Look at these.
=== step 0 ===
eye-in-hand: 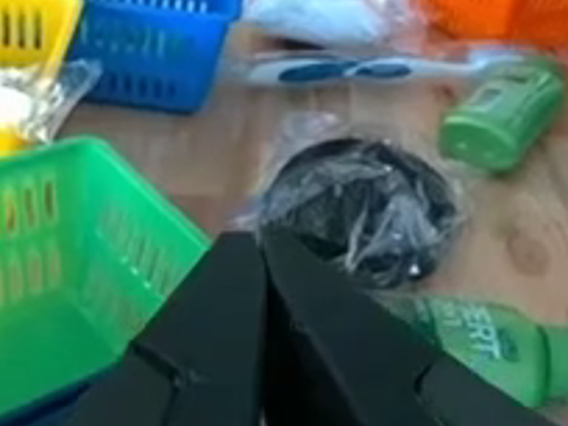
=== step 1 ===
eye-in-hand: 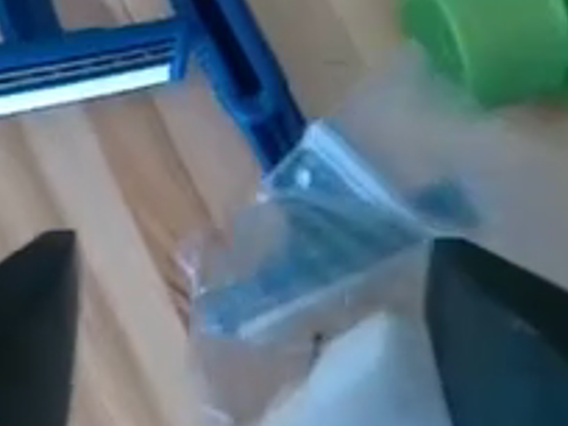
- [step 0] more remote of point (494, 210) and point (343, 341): point (494, 210)
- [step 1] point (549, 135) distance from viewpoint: 15 cm
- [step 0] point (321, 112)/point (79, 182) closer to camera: point (79, 182)
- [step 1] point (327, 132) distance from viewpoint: 14 cm
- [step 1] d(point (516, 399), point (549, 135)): 7 cm
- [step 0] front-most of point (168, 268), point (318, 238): point (168, 268)
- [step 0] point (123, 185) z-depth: 29 cm
